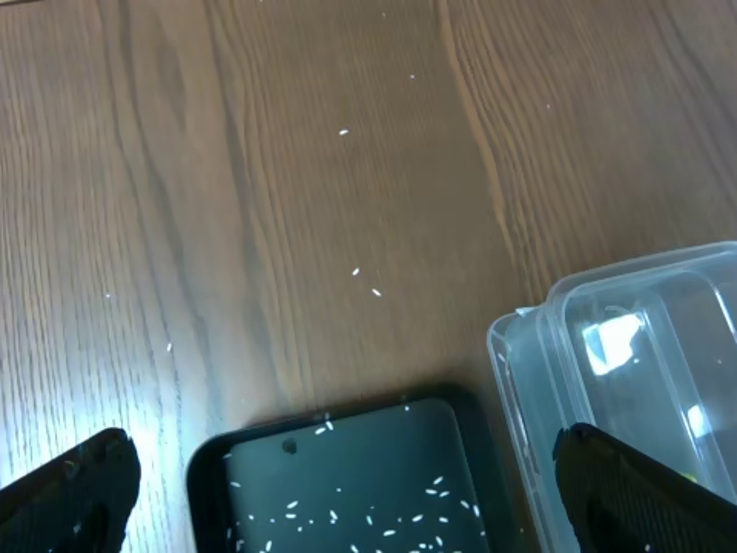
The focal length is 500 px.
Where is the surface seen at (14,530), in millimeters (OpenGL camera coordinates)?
(-46, -33, -62)

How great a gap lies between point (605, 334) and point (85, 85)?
17.01 inches

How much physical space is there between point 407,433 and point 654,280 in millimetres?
178

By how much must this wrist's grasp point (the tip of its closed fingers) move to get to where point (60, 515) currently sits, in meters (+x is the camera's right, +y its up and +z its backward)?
(-0.040, -0.002, 0.023)

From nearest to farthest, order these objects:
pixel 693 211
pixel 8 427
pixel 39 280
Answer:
pixel 8 427, pixel 39 280, pixel 693 211

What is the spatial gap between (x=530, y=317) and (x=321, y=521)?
192 millimetres

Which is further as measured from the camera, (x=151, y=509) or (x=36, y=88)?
(x=36, y=88)

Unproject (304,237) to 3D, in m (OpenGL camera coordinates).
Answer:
(-0.047, 0.029, -0.363)

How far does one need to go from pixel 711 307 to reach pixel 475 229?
6.17 inches

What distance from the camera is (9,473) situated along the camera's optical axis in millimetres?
303

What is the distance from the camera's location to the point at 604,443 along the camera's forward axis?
0.277ft

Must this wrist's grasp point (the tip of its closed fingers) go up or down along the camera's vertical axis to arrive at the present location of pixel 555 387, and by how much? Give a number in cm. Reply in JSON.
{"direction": "down", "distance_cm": 2.6}

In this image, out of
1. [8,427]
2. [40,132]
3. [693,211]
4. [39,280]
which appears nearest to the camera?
[8,427]

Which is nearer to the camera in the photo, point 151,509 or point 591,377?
point 151,509

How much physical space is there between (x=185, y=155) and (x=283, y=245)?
0.101m

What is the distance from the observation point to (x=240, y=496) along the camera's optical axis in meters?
0.318

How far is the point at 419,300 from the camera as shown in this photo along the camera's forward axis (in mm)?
363

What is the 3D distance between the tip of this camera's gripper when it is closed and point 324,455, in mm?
251

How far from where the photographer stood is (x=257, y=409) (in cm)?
33.2

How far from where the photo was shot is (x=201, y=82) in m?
0.381

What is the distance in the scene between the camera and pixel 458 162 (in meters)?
0.391

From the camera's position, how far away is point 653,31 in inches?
17.44

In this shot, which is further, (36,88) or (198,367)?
(36,88)

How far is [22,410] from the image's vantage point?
313mm

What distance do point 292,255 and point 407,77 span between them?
0.175m

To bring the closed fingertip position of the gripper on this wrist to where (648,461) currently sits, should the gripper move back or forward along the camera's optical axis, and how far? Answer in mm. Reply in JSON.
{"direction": "back", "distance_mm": 18}

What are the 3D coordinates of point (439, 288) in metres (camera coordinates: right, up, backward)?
(0.051, -0.008, -0.367)
